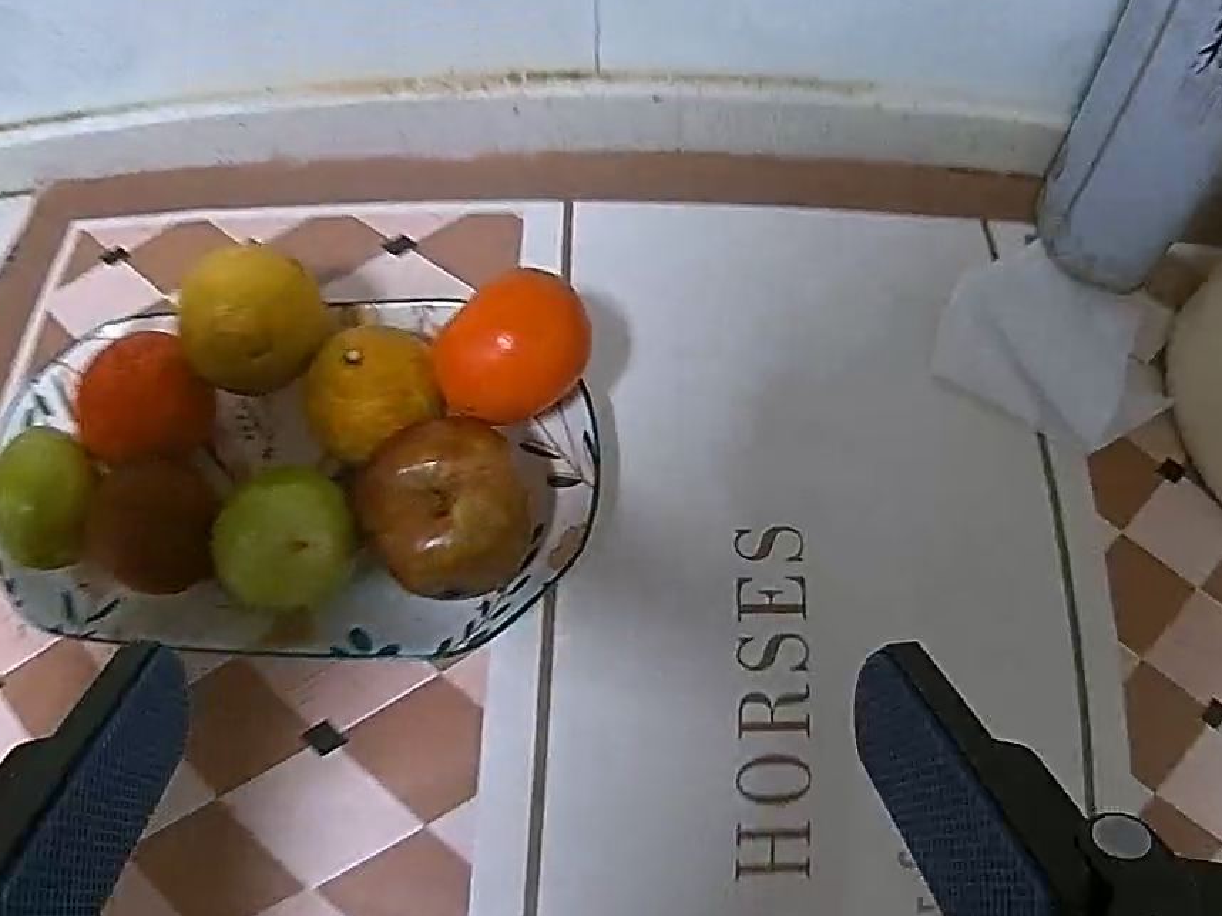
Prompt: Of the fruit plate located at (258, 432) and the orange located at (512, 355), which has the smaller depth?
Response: the orange

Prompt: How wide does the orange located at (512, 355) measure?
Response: 6.0 cm

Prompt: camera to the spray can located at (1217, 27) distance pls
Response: 24.9 cm

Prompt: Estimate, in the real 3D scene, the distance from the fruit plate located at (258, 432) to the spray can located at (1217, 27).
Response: 45.4 cm

